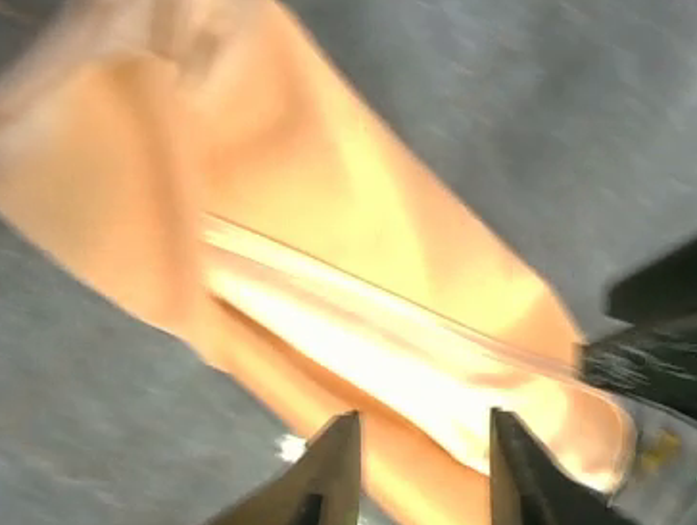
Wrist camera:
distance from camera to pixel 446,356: 257 millimeters
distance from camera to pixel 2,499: 206 millimeters
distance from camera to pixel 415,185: 235 millimeters
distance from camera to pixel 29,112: 175 millimeters
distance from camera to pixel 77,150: 181 millimeters
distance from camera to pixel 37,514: 213 millimeters
